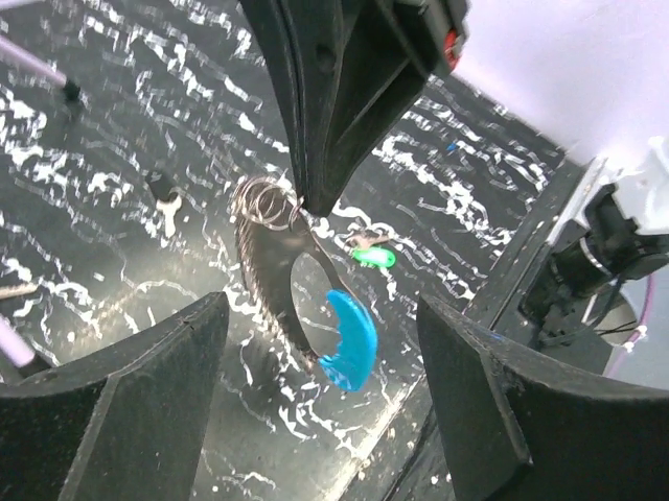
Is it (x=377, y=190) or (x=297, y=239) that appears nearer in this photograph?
(x=297, y=239)

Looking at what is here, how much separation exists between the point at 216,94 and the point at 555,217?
19.93 inches

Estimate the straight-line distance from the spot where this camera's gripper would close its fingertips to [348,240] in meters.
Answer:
0.32

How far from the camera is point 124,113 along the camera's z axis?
49.2cm

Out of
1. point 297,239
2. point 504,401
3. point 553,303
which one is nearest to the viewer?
point 504,401

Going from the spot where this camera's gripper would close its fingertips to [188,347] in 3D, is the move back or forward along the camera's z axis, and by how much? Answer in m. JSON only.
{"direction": "back", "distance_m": 0.041}

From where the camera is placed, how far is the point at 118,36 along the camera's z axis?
0.56m

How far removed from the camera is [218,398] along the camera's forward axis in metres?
0.35

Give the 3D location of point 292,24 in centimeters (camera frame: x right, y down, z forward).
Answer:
(-1.2, -7.7, 13.5)

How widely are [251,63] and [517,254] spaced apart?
18.15 inches

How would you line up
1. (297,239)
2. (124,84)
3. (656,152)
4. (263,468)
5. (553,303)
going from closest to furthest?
(297,239) < (263,468) < (656,152) < (553,303) < (124,84)

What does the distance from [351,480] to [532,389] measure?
324 mm

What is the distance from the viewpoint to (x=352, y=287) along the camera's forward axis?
0.44 m

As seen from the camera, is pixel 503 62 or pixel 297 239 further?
pixel 503 62

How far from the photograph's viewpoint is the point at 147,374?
0.08m

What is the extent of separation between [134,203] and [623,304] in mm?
610

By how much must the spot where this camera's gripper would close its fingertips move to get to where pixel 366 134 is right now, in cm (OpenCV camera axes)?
(2.0, -7.3, 3.9)

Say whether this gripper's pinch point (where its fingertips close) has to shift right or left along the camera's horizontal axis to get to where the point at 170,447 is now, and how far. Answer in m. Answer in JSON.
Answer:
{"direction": "left", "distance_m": 0.036}

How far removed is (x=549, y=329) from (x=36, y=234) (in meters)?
0.55

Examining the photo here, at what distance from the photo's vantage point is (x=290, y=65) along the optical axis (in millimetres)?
149

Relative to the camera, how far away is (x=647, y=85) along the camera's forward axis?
58.7 cm

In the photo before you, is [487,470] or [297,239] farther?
[297,239]

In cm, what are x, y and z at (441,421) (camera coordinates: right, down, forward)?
(3.4, 5.0, 12.1)

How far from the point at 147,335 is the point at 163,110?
484 millimetres

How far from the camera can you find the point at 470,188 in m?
0.57

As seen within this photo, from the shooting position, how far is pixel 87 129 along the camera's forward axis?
0.47m

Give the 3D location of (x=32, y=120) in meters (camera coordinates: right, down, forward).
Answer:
(-0.331, -0.150, 0.455)
